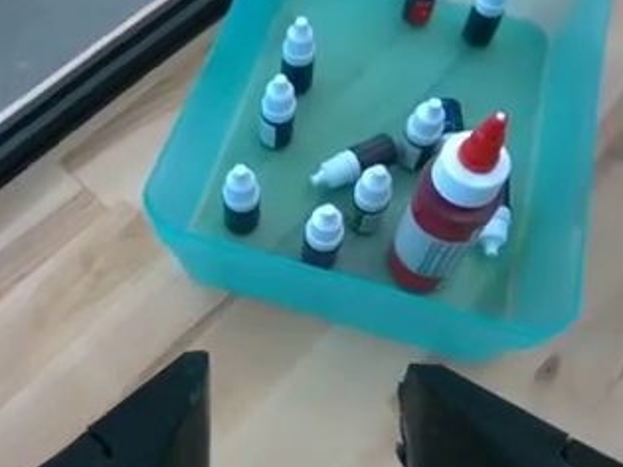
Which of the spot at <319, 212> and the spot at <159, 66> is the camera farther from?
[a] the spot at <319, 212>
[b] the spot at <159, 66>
b
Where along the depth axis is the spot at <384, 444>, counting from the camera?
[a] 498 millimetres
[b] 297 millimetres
b
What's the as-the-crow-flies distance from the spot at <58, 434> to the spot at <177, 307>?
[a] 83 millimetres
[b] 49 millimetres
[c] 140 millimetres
a
